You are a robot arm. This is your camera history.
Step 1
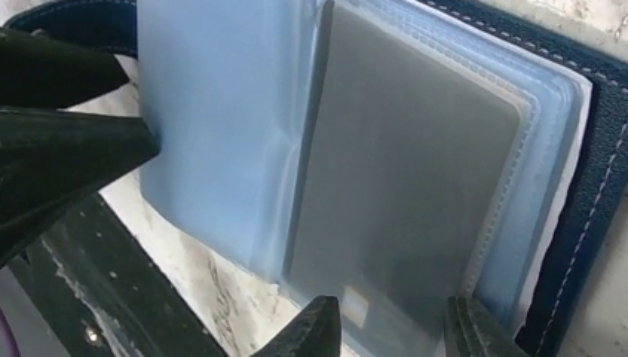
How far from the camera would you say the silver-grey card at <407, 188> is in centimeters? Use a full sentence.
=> The distance between the lens and the silver-grey card at <407, 188> is 15 centimetres.
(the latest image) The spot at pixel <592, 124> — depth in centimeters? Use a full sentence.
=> The range from the camera to the spot at pixel <592, 124> is 11 centimetres.
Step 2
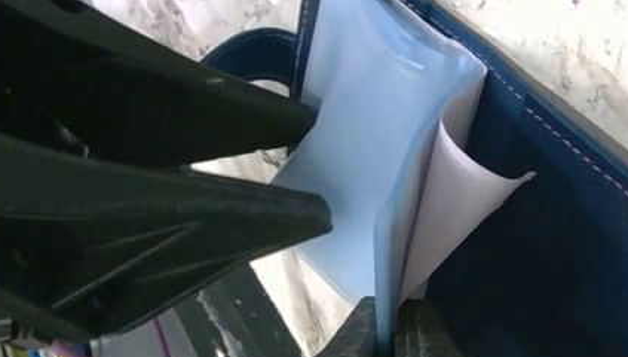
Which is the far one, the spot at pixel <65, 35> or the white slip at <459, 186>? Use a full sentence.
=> Of the pair the spot at pixel <65, 35> and the white slip at <459, 186>, the one farther out is the spot at pixel <65, 35>.
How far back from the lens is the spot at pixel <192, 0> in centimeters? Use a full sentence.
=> Seen from the camera, the spot at pixel <192, 0> lies at a depth of 32 centimetres.
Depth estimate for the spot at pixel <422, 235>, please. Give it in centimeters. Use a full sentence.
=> The spot at pixel <422, 235> is at a depth of 15 centimetres.
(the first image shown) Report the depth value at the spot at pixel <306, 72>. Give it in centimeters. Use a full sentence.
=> Along the camera's viewing axis, the spot at pixel <306, 72> is 16 centimetres out.
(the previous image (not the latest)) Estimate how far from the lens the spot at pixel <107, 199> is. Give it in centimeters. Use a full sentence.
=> From the lens, the spot at pixel <107, 199> is about 29 centimetres away.
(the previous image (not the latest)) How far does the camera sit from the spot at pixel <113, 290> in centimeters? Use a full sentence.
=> The camera is separated from the spot at pixel <113, 290> by 31 centimetres.
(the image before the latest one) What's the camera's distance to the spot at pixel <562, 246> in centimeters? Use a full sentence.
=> The distance between the lens and the spot at pixel <562, 246> is 12 centimetres.
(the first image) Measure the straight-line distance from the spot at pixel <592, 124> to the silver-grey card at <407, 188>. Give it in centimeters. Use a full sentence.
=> The direct distance between the spot at pixel <592, 124> and the silver-grey card at <407, 188> works out to 5 centimetres.
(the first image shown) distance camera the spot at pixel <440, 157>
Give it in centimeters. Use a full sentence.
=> The camera is separated from the spot at pixel <440, 157> by 14 centimetres.
